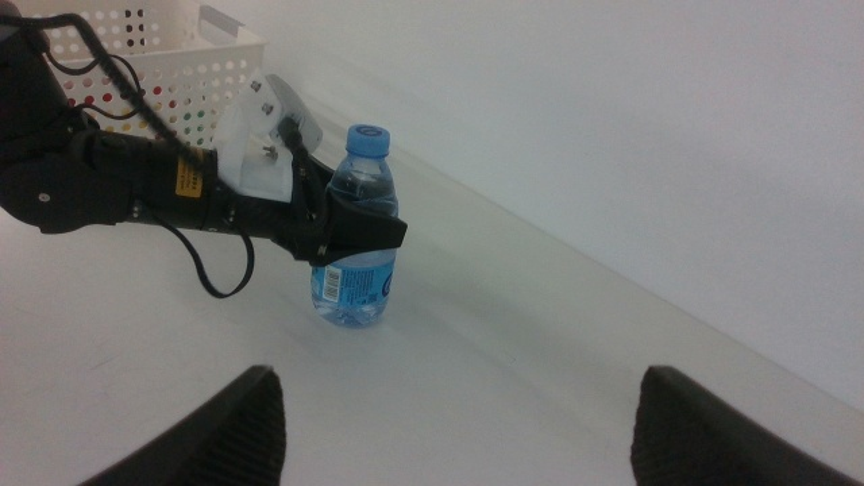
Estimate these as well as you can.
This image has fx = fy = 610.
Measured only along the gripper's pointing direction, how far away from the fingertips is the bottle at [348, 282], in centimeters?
32.4 centimeters
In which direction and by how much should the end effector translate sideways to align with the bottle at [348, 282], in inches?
2.7 inches left
